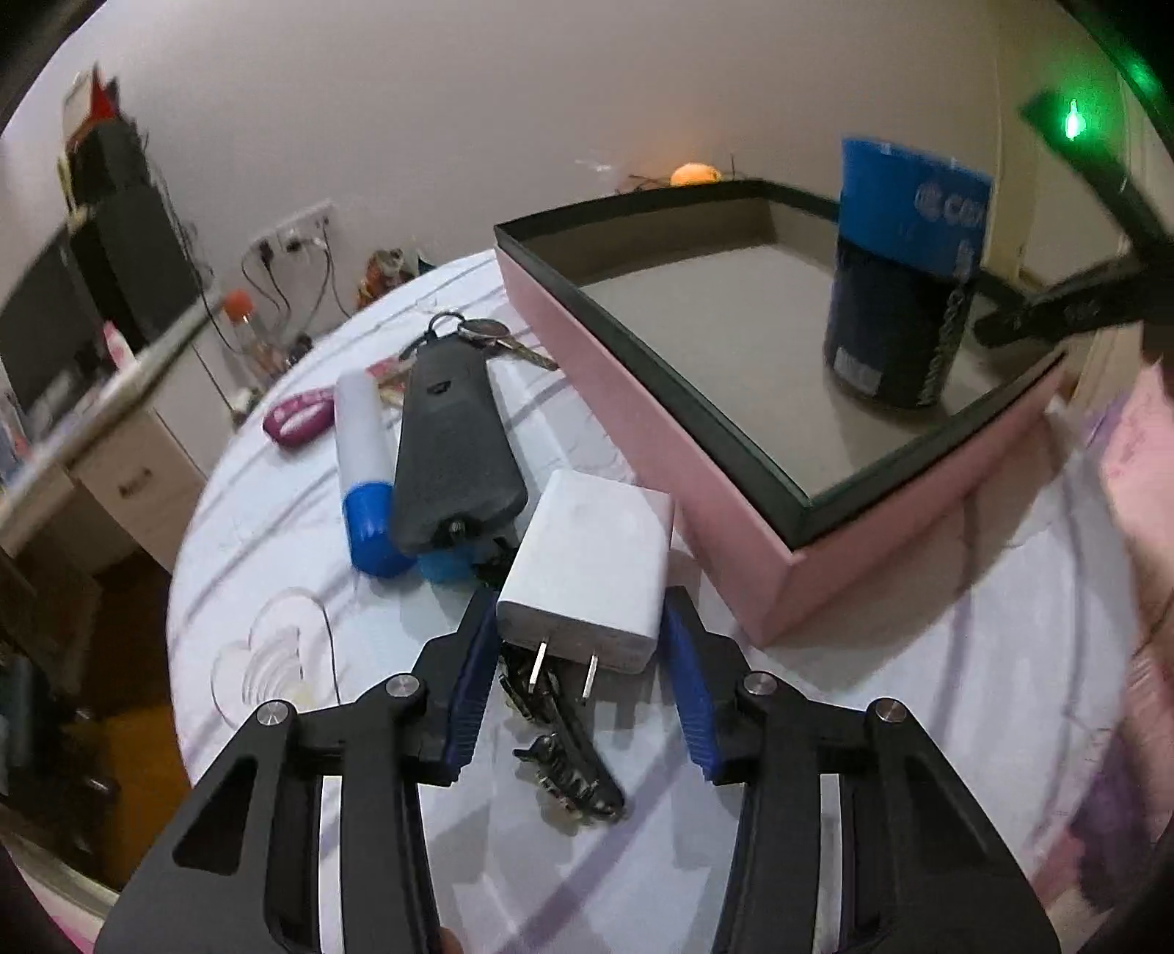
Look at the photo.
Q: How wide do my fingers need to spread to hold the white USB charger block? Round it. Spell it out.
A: Four centimetres
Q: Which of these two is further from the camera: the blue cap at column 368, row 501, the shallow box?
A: The shallow box
